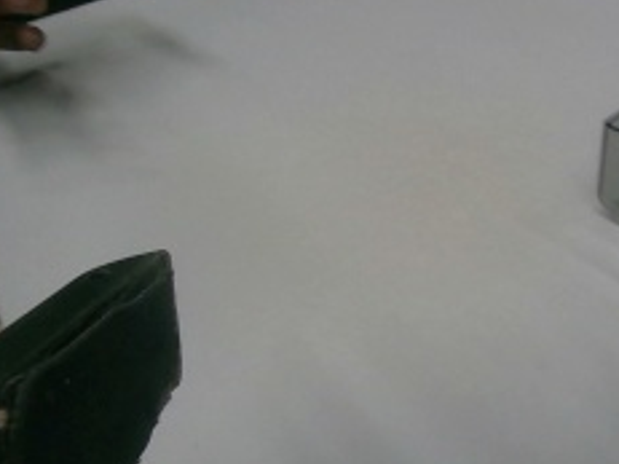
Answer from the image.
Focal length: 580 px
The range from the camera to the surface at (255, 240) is 25.9 cm.
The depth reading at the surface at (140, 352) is 8.0 cm.
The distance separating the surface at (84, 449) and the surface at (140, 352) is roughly 1.5 cm.
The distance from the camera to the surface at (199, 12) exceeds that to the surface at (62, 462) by 41.7 cm.
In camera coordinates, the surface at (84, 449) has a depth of 6.8 cm.
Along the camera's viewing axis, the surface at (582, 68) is 30.8 cm out.
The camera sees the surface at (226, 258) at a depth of 25.4 cm.
